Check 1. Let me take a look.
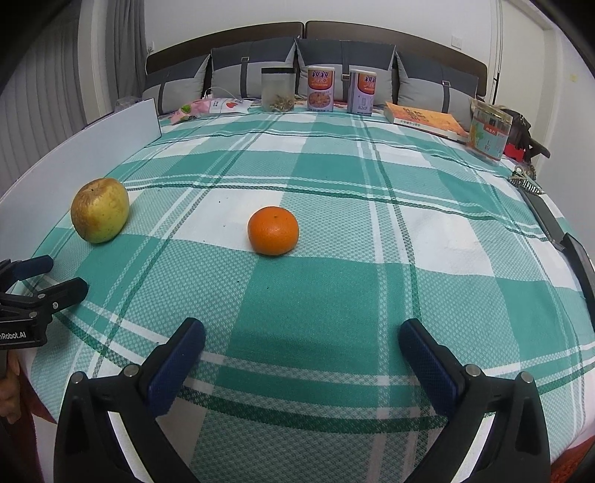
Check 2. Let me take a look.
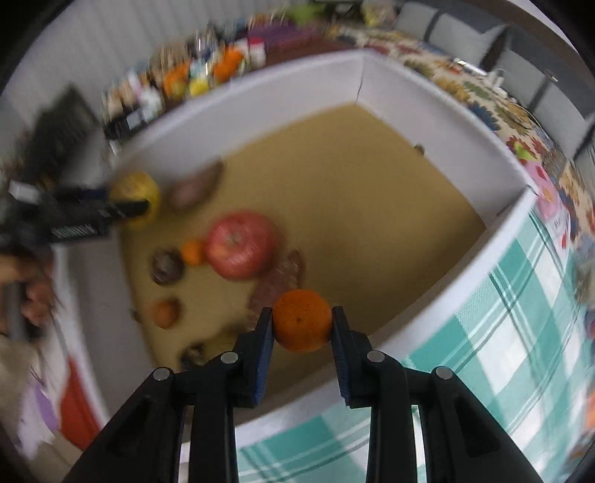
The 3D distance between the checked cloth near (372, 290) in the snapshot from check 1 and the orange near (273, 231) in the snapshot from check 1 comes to 6.7 centimetres.
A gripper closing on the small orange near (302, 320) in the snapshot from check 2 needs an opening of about 2.9 centimetres.
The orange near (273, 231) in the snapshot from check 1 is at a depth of 13.3 centimetres.
